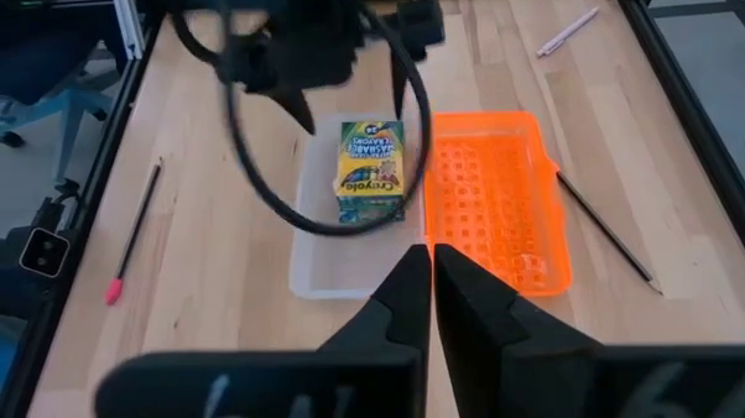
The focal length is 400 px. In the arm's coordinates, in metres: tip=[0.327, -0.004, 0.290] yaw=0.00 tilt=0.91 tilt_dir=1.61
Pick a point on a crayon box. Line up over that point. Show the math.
Crayon box: pixel (373, 172)
Where the gripper would land: (423, 388)
Gap right in the image ≈ -0.047 m
Gap up in the image ≈ 0.206 m
Image right, in the arm's axes = (cos(yaw), sin(yaw)) = (cos(0.00), sin(0.00)) = (1.000, 0.000)
Image up, in the arm's axes = (-sin(yaw), cos(yaw)) = (0.000, 1.000)
Move = gap right × image right + gap up × image up = -0.047 × (1.000, 0.000) + 0.206 × (0.000, 1.000) = (-0.047, 0.206) m
Goal = tip + move = (0.327, -0.004) + (-0.047, 0.206) = (0.280, 0.202) m
Distance to move = √((-0.047)² + 0.206²) = 0.211 m
Lined up already (within 0.02 m)? 0.211 ≥ 0.02, so no
